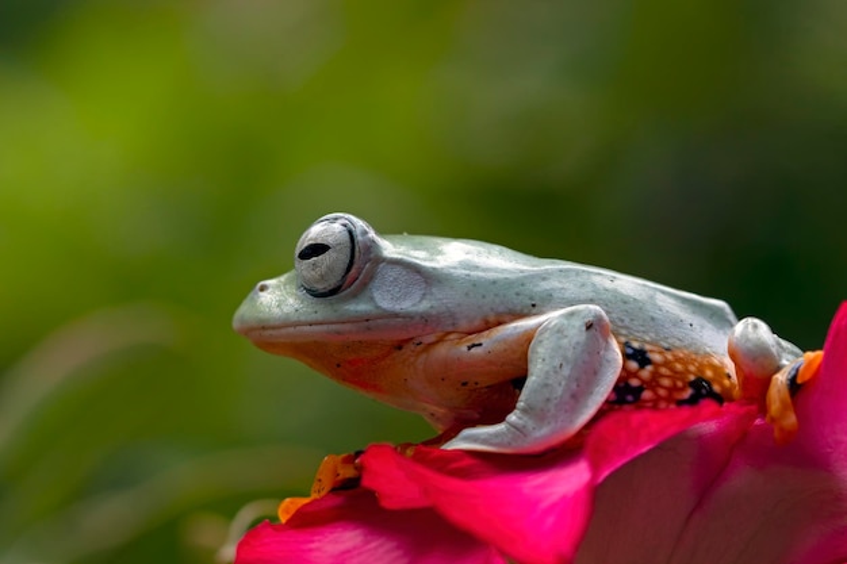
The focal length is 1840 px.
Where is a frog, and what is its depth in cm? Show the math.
Position in the image: (505, 334)
Edges: (245, 302), (797, 383)
Span in the image = √((797 − 245)² + (383 − 302)²) = 558 px
Actual span ≈ 5.6 cm
Depth = focal length × actual span ÷ span in the image = 1840 × 5.6 ÷ 558 = 18.5 cm
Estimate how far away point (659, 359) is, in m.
0.181
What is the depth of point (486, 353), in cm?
18.1
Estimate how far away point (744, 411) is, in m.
0.169
